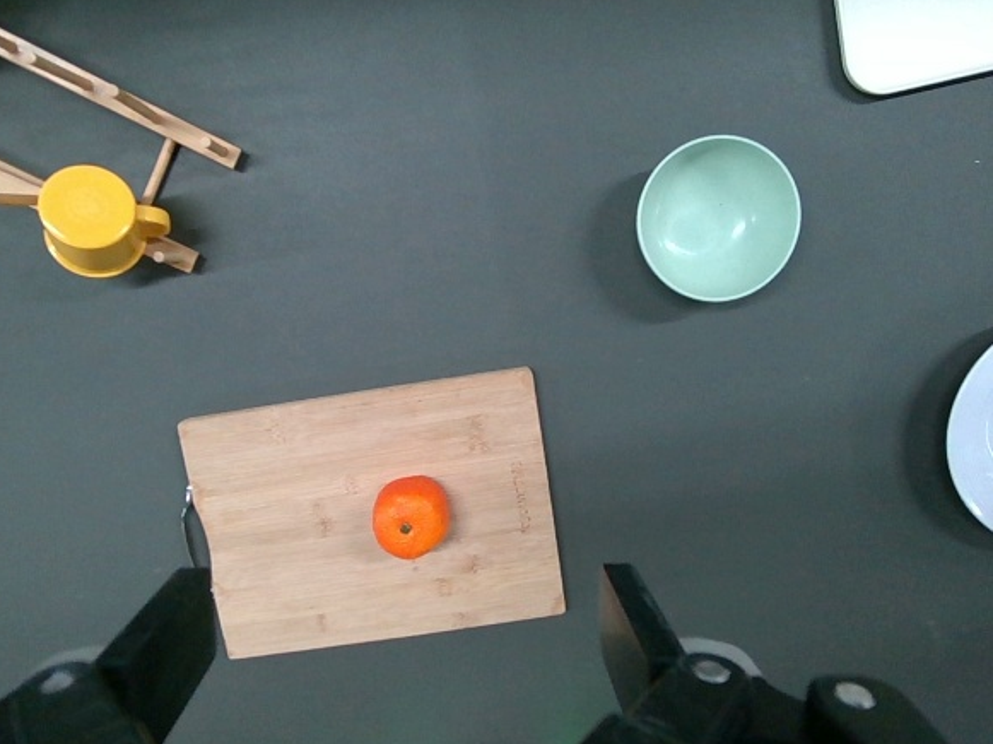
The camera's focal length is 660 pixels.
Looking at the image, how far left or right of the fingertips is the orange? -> 2.6 cm to the left
